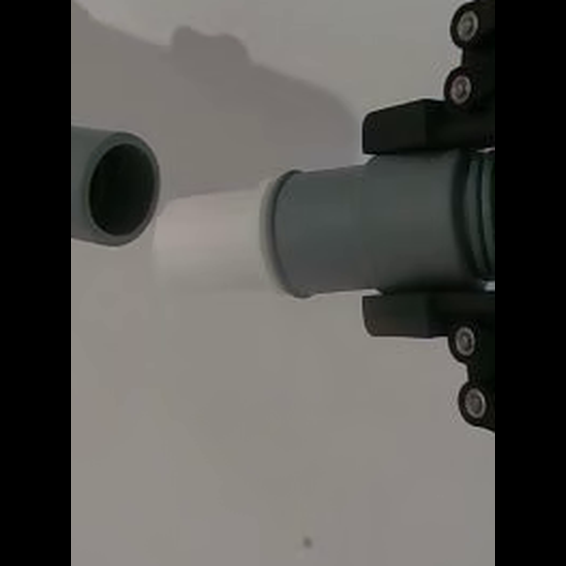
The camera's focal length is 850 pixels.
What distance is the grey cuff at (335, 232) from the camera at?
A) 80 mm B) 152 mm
B) 152 mm
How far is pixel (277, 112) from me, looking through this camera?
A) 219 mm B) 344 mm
B) 344 mm
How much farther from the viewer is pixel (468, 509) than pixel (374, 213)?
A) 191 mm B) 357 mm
A) 191 mm
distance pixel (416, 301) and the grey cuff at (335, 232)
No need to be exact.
19 mm.
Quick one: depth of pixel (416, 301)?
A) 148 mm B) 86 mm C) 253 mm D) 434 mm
A) 148 mm
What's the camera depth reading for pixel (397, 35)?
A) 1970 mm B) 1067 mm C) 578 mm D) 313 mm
D) 313 mm
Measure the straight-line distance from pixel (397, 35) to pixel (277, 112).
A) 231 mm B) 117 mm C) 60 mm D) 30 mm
C) 60 mm
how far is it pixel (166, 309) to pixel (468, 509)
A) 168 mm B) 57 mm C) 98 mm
A) 168 mm
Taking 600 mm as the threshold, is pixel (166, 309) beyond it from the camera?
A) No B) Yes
A) No
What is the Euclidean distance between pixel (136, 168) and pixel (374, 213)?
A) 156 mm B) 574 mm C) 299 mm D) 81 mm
D) 81 mm
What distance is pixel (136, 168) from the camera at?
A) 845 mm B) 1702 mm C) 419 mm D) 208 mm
D) 208 mm
